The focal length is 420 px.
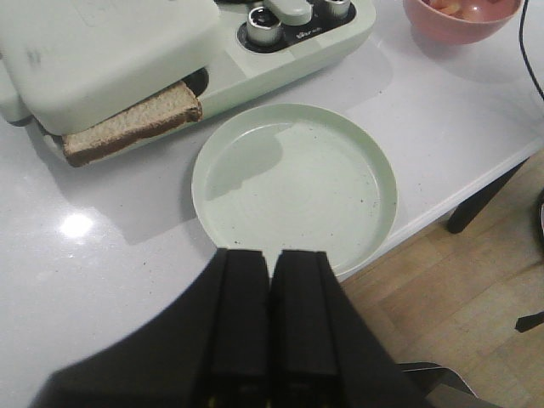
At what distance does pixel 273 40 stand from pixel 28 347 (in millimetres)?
328

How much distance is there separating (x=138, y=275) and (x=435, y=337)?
3.089 ft

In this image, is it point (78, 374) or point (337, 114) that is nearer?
point (78, 374)

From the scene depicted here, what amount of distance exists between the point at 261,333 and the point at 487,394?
115.9 cm

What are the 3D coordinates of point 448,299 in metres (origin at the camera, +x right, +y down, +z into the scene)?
(0.464, 0.303, 1.110)

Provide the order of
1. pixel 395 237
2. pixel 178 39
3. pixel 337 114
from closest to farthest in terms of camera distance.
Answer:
pixel 178 39 → pixel 395 237 → pixel 337 114

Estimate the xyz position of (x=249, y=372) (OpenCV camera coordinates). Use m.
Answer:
(-0.004, 0.032, 0.071)

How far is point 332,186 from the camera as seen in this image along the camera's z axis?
1.289ft

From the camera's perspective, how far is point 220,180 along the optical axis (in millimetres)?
387

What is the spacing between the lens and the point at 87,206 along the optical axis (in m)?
0.371

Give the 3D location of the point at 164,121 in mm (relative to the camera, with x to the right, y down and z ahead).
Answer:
(-86, -50, 331)

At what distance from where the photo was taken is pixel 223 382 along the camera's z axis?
0.072 m

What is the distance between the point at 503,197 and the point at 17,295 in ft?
4.298

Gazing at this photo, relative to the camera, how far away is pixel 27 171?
38.5 cm

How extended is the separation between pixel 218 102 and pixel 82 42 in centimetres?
11.9

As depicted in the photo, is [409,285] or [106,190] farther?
[409,285]

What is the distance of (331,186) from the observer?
393 millimetres

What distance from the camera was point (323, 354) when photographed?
7.5 centimetres

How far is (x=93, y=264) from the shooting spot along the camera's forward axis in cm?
34.4

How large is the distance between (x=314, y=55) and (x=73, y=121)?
228mm

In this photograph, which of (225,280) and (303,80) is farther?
(303,80)

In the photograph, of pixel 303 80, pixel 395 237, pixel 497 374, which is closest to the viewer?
pixel 395 237

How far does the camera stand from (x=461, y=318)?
1.088 metres
